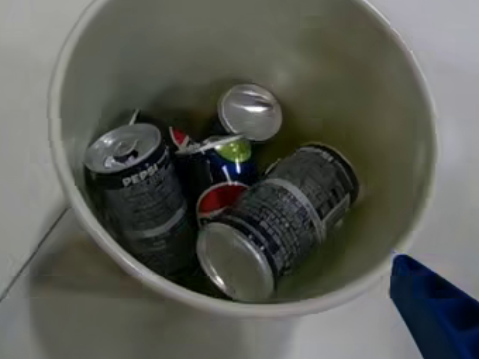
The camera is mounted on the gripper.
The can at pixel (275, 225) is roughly 48 mm across.
